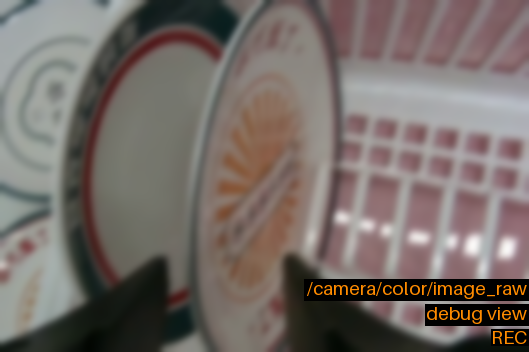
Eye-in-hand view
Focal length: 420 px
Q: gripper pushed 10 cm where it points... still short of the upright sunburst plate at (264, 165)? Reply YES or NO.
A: NO.
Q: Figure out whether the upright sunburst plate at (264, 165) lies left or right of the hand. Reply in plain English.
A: The side of the gripper that the upright sunburst plate at (264, 165) is on is the right.
